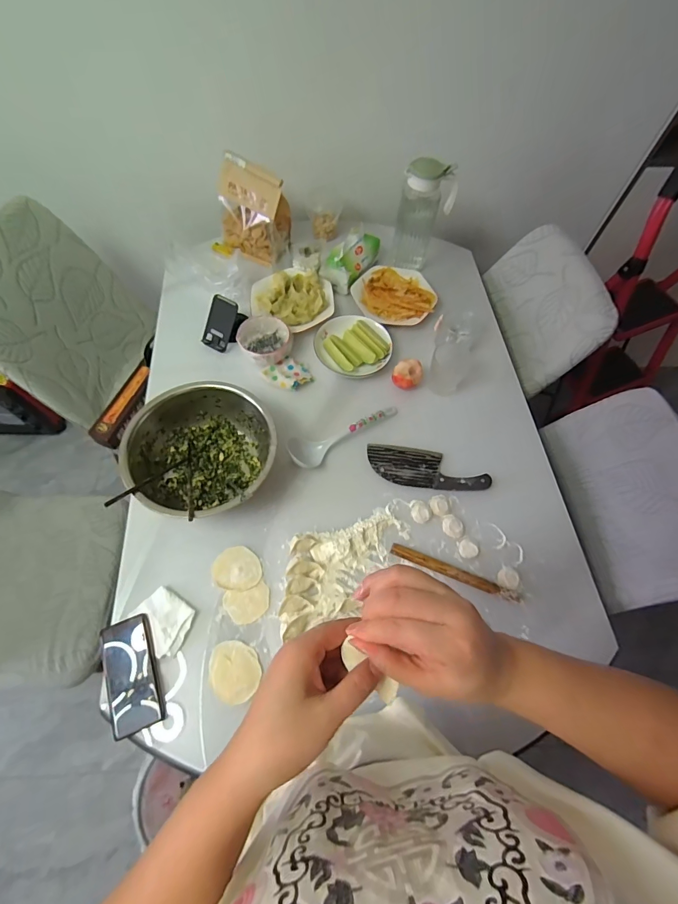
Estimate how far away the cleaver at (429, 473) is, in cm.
78.4
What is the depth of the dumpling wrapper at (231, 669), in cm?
62.0
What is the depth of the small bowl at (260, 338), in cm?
88.1
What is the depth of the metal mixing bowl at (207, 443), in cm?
72.3
